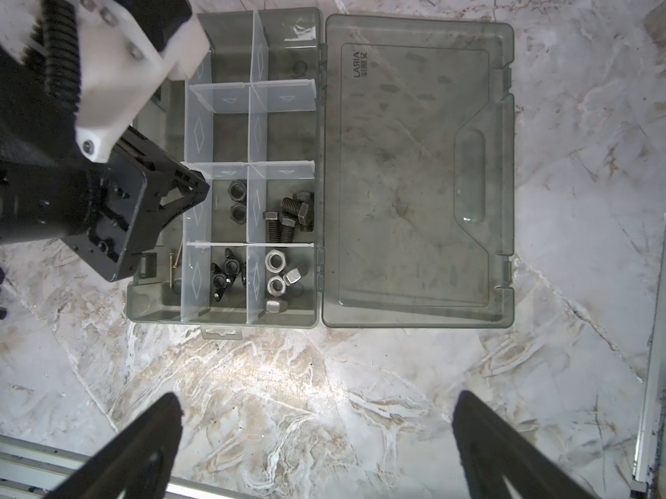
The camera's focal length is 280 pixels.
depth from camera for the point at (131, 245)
Roughly 14.8 cm.
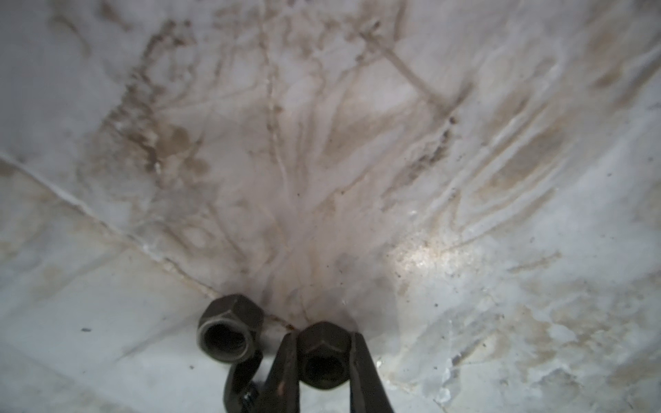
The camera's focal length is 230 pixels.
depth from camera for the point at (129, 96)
Roughly 6.9 cm.
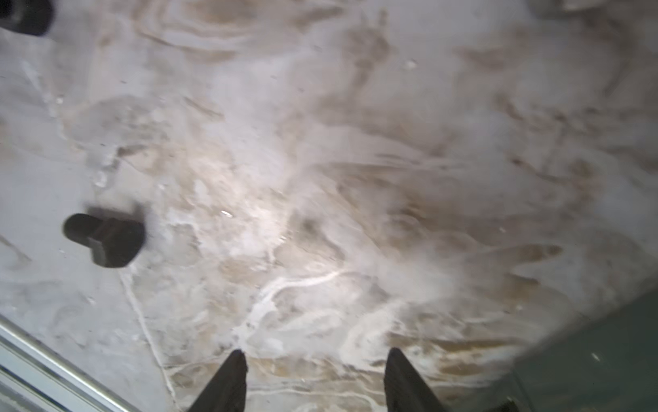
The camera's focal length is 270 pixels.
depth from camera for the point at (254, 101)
Roughly 11.3 cm.
